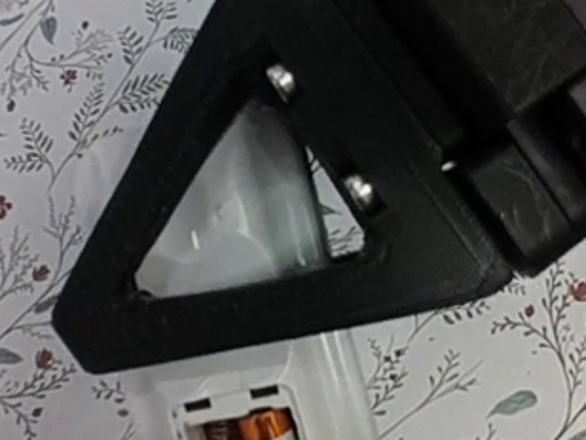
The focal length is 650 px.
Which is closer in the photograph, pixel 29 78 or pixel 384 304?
pixel 384 304

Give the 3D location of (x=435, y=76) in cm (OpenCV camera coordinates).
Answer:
(2.1, -2.1, 9.2)

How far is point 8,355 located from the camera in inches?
13.58

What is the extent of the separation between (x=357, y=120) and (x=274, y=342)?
4.0cm

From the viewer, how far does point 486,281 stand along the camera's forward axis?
3.65 inches

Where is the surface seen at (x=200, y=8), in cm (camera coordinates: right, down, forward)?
(-7.0, -15.3, 45.4)

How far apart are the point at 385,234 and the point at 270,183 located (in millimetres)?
31

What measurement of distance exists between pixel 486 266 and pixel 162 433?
71 millimetres

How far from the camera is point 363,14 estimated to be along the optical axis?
0.308 ft

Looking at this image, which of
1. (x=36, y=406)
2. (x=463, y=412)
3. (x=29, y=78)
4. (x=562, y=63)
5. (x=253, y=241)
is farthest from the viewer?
(x=29, y=78)

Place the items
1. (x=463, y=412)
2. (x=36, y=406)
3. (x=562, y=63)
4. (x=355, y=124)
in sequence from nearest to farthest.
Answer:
(x=562, y=63) → (x=355, y=124) → (x=463, y=412) → (x=36, y=406)

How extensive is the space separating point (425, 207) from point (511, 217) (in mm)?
13

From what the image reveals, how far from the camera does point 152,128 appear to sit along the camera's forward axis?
0.352ft

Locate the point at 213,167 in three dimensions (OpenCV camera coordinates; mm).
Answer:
(-15, -10, 119)

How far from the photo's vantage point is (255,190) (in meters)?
0.119

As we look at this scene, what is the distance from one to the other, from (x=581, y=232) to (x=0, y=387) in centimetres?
33.9

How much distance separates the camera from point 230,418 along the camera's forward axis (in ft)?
0.393

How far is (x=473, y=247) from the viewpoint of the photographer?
3.63 inches

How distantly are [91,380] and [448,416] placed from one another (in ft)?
0.616

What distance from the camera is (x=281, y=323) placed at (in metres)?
0.106

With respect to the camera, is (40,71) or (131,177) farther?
(40,71)

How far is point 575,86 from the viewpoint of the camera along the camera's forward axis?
74 millimetres

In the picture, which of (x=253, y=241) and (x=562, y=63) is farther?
(x=253, y=241)
